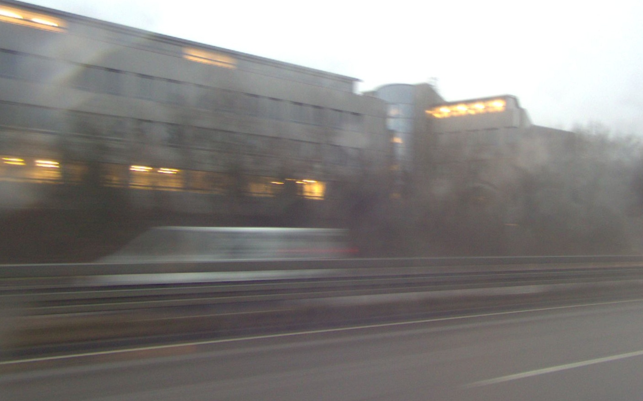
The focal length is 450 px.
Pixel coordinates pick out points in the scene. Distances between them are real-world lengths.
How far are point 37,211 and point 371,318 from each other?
68.5ft

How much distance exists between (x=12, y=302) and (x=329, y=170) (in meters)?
29.4

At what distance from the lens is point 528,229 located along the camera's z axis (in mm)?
37072

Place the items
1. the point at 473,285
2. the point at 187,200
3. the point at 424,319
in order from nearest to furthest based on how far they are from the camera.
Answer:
1. the point at 424,319
2. the point at 473,285
3. the point at 187,200

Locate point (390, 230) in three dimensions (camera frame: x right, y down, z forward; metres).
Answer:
(5.27, 2.15, 33.56)

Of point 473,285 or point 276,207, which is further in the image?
point 276,207

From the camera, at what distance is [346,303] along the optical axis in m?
9.71

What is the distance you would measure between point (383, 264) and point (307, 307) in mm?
1910

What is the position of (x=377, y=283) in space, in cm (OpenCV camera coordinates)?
(121, 170, 947)

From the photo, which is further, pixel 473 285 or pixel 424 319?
pixel 473 285

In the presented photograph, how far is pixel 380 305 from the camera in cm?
948

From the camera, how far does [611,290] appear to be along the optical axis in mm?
12375

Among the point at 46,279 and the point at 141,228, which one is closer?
the point at 46,279

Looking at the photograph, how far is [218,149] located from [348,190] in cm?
997

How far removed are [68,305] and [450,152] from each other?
33727mm

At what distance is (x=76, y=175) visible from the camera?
970 inches

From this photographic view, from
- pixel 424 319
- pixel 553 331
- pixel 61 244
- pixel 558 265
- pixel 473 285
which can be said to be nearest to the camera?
pixel 553 331

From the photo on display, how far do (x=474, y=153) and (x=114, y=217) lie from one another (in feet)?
93.6

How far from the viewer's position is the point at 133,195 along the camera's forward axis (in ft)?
85.7

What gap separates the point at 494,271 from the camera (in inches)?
427

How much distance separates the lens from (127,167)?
2645 centimetres

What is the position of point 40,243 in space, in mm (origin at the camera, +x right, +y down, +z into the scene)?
(-13835, 2079, 23694)

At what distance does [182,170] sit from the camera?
2725 centimetres
